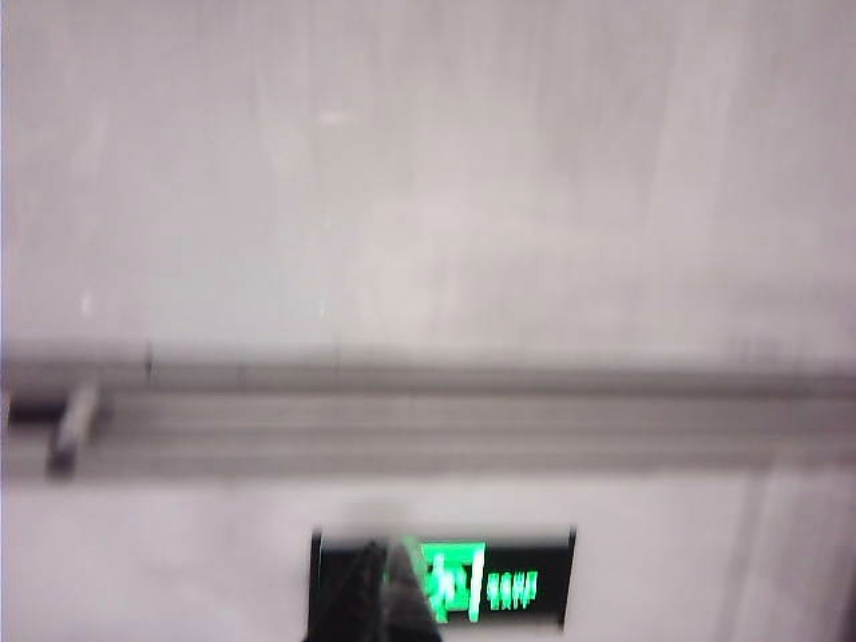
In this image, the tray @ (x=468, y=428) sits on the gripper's right.
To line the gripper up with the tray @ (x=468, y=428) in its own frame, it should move 0.03m right and 0.22m down.
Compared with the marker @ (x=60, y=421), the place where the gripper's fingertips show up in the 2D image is lower.
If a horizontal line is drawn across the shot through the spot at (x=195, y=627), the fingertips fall above it.
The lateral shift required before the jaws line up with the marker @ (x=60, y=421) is 0.25m left.
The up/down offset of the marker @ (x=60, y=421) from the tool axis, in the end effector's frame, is 0.19m down.
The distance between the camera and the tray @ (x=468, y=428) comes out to 0.45m.
